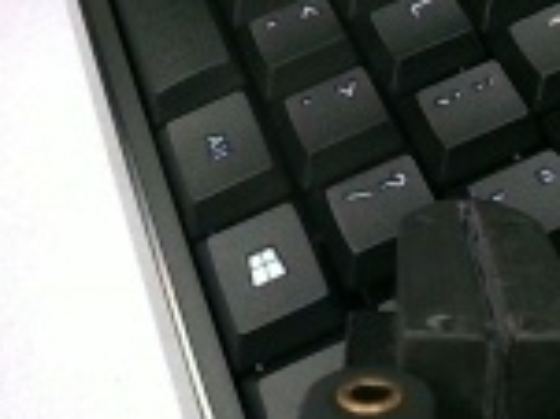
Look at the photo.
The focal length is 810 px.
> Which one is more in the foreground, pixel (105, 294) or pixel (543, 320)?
Pixel (543, 320).
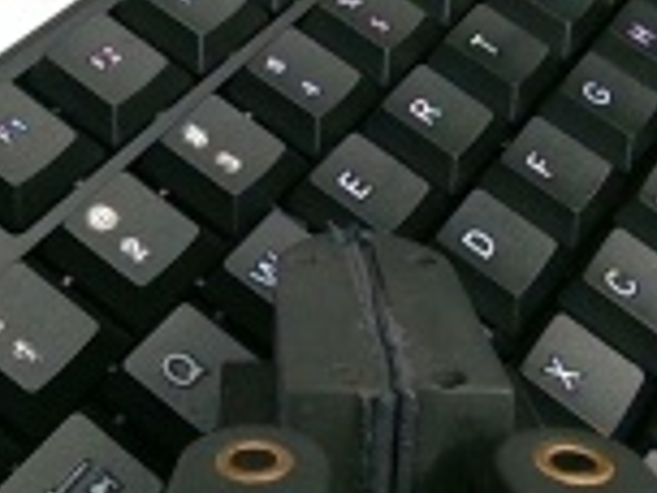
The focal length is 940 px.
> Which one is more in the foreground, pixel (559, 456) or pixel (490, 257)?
Pixel (559, 456).
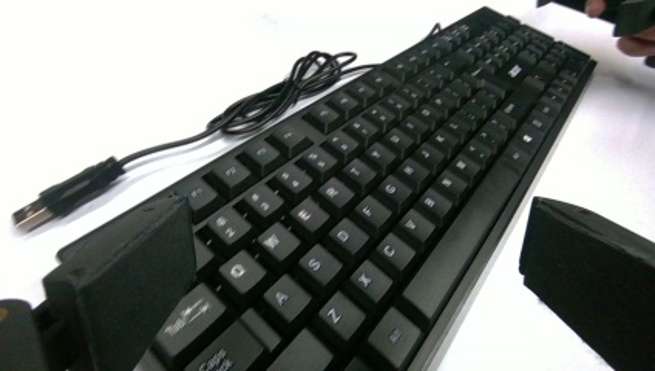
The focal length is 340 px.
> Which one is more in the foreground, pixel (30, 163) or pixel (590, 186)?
Pixel (30, 163).
